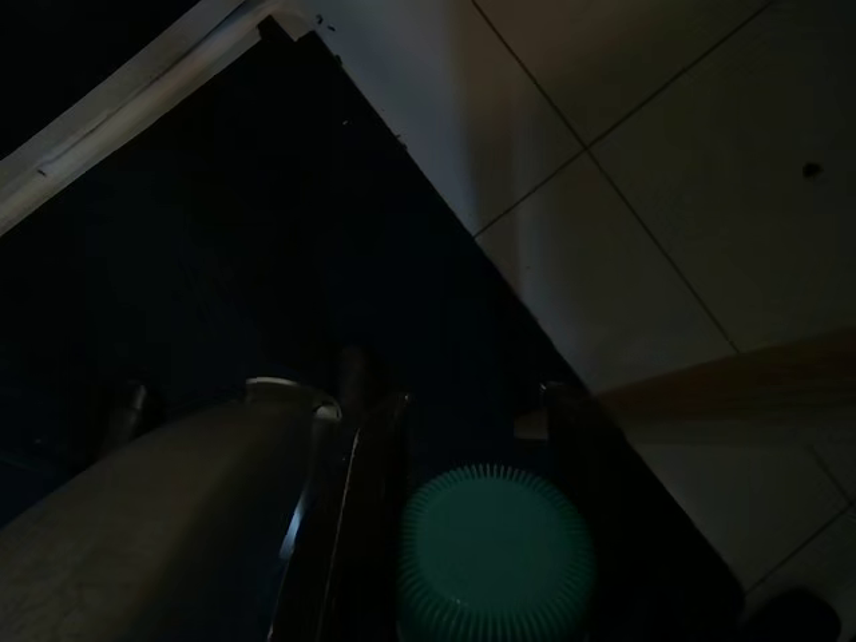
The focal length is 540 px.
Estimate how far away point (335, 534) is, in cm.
7.2
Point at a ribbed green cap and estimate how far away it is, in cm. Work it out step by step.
Pixel: (495, 554)
Edge pixels: (400, 553), (594, 553)
Size in pixels = 594 - 400 = 194 px
Real size: about 2.6 cm
Depth = focal length * real size / size in pixels = 540 * 2.6 / 194 = 7.2 cm
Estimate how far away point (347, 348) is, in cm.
62.1
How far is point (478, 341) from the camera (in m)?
0.65
